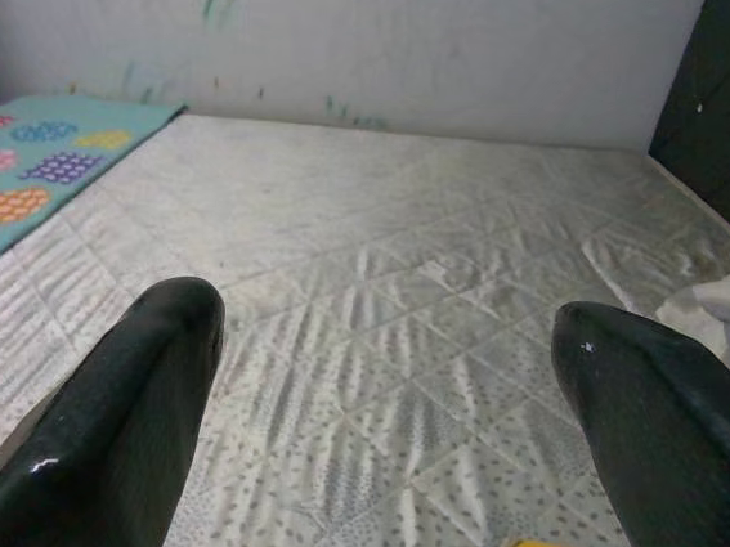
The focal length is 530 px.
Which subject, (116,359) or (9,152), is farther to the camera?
(9,152)

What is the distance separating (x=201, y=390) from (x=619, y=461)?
69mm

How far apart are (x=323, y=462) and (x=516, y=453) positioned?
195 mm

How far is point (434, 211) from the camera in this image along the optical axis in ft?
3.192

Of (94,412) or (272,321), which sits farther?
(272,321)

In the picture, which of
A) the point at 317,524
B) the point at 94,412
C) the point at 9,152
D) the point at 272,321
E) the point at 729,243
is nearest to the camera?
the point at 94,412

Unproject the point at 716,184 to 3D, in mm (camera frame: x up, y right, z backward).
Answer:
(177, 700, -1049)

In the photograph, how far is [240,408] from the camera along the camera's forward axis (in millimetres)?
550

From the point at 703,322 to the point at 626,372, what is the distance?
0.674 m

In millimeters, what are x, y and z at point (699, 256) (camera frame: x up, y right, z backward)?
(28, 573, -899)

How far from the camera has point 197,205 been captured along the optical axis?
0.937m

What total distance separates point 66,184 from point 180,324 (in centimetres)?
104.7

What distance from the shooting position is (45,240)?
31.94 inches

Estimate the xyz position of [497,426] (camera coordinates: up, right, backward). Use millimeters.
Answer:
(-164, 141, -555)

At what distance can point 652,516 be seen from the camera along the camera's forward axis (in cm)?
7.3

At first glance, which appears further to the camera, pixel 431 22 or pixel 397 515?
pixel 431 22

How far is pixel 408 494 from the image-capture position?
1.569 ft

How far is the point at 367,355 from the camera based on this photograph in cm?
63.1

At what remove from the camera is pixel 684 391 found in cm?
6.8

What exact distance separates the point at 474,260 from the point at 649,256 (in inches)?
12.30

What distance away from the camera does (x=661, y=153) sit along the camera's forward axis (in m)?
1.248

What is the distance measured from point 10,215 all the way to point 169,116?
1.769 feet

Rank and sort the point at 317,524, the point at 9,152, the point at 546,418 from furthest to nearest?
1. the point at 9,152
2. the point at 546,418
3. the point at 317,524
